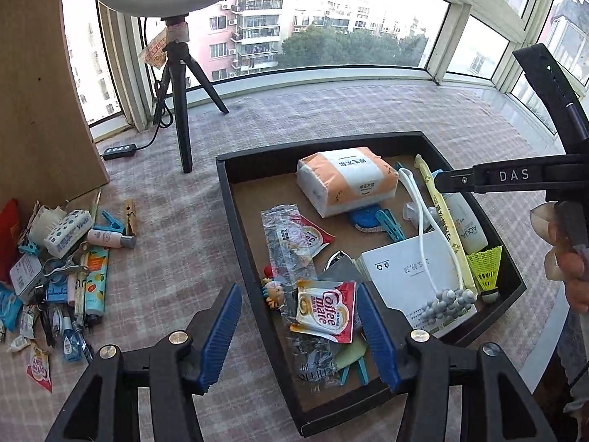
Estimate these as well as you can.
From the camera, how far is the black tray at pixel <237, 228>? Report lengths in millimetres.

Somewhere near 254 millimetres.

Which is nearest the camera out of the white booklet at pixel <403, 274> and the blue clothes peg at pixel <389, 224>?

The white booklet is closest.

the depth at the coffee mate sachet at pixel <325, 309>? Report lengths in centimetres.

Depth: 22.9 centimetres.

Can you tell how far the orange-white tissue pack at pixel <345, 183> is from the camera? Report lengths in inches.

I'd estimate 11.1 inches.

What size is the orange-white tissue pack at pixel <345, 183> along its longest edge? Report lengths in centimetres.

About 11.7 centimetres, I think.

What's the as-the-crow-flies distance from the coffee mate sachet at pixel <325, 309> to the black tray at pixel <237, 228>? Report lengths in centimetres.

Somewhere around 11.8 centimetres.

